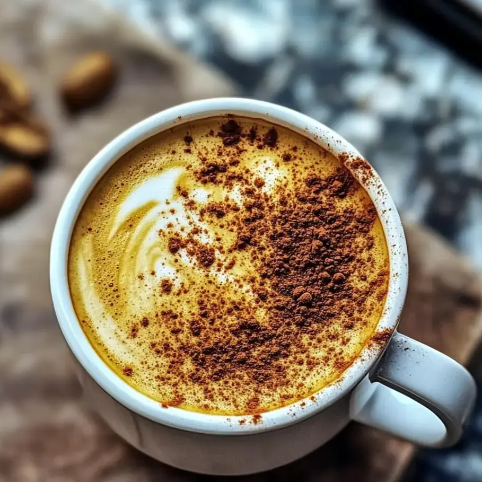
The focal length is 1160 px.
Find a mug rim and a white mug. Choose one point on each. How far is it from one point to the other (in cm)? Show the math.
Mug rim: pixel (202, 418), depth ≈ 27.1 cm
White mug: pixel (298, 427), depth ≈ 27.9 cm
Gap across the image ≈ 2.3 cm
Depth gap = 27.9 - 27.1 = 0.8 cm
Total distance = sqrt(gap across the image^2 + depth gap^2) = sqrt(2.3^2 + 0.8^2) = 2.4 cm
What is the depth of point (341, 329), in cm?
28.3
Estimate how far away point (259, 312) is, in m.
0.285
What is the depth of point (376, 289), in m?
0.286
